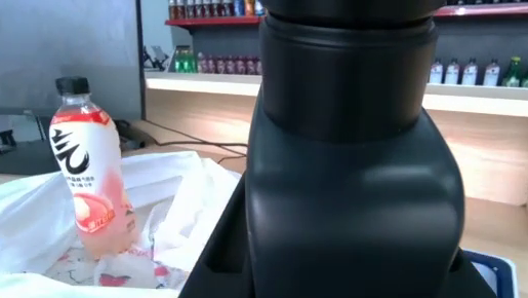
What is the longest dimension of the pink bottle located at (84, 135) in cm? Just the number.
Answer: 19.2
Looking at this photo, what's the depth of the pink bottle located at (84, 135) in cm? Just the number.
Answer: 32.4
